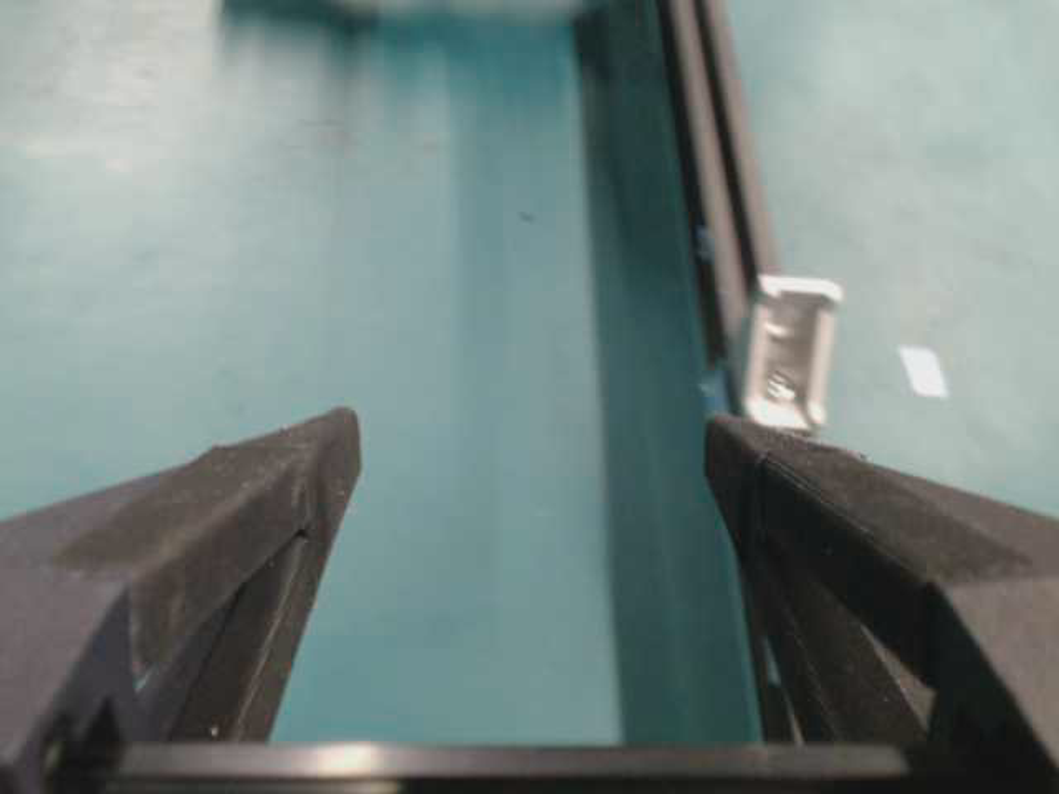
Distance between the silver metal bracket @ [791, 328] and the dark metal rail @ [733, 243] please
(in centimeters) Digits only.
4.4

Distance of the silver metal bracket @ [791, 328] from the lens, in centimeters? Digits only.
26.6

